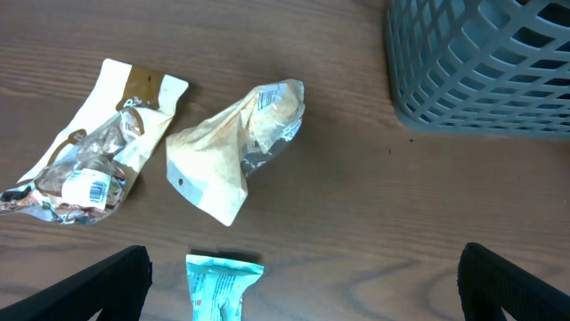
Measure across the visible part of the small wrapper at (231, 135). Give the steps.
True size ≈ 17.0 cm
Edge pixels: (186, 198), (268, 84)
Apparent size = √((268 - 186)² + (198 - 84)²) = 140 px
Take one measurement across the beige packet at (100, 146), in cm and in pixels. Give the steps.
True size ≈ 21.3 cm
Edge pixels: (44, 219), (158, 72)
Apparent size = √((158 - 44)² + (219 - 72)²) = 186 px
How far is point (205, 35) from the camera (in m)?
0.434
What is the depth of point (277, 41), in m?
0.443
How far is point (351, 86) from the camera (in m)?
0.429
